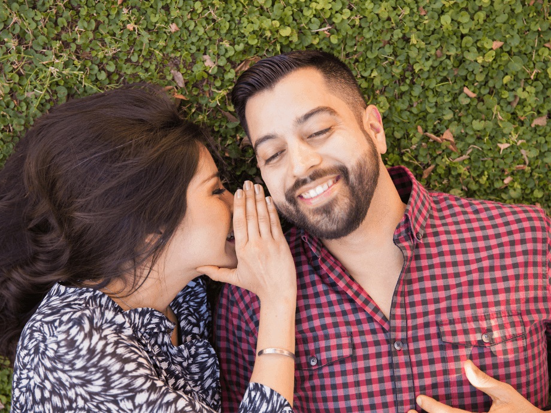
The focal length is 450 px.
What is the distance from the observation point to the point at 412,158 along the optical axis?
3087 mm

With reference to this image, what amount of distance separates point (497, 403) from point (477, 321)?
391 mm

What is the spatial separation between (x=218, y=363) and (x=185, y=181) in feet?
3.74

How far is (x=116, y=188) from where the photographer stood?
7.55ft

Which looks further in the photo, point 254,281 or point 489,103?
point 489,103

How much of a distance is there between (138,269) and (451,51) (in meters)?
2.35

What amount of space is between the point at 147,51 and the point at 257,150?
1.14 m

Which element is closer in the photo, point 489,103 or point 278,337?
point 278,337

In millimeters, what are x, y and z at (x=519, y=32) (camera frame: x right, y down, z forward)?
(1577, -1128, 2918)

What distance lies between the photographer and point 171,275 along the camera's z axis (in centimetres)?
254

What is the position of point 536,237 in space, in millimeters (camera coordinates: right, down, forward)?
(1399, 165, 2422)

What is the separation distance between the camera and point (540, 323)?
2.39 metres

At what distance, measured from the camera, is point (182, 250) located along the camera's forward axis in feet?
8.08

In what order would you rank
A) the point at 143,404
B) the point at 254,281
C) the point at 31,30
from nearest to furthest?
the point at 143,404
the point at 254,281
the point at 31,30

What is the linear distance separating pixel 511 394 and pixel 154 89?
251 cm

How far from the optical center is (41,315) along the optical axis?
83.7 inches

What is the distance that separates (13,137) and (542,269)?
130 inches

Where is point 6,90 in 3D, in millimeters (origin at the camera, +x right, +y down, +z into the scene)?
(-1754, -755, 2939)

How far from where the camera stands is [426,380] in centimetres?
227

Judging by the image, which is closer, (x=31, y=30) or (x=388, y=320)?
(x=388, y=320)

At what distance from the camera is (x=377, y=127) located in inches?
101

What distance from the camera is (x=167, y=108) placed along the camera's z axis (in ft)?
8.31

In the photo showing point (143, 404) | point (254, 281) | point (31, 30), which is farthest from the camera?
point (31, 30)
